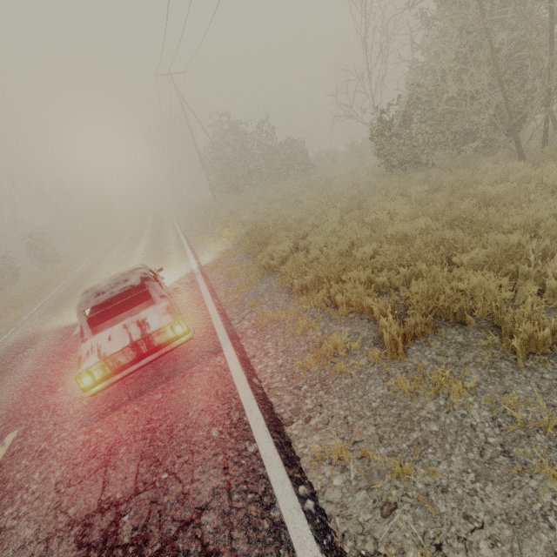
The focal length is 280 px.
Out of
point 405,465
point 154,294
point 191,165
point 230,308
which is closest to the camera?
point 405,465

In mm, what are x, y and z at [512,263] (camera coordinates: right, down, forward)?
(3913, -255, 4664)

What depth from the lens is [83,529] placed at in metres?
2.76

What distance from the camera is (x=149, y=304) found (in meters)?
5.11

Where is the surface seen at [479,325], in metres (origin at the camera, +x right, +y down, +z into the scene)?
(2.70, 0.63, 3.75)

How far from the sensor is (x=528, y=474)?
2.23 m

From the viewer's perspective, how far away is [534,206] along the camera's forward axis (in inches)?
218

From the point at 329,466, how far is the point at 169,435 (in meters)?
2.03

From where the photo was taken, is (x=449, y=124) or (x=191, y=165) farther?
(x=191, y=165)

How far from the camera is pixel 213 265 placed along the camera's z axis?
9445 mm

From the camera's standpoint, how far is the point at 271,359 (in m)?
4.47

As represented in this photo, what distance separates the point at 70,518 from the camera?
2902mm

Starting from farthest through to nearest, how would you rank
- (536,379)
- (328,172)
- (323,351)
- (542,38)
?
(328,172), (542,38), (323,351), (536,379)

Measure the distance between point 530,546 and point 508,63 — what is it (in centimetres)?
1302

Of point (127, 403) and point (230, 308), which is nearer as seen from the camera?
point (127, 403)

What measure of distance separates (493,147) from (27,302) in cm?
2297

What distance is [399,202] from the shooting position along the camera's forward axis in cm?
855

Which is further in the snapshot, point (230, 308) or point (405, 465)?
point (230, 308)

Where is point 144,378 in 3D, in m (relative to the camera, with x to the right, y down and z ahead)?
(-2.31, 1.71, 4.78)

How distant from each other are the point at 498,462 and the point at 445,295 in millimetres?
2099

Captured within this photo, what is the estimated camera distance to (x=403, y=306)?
4.57m

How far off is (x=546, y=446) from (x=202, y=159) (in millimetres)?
28260

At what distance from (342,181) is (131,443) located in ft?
46.9
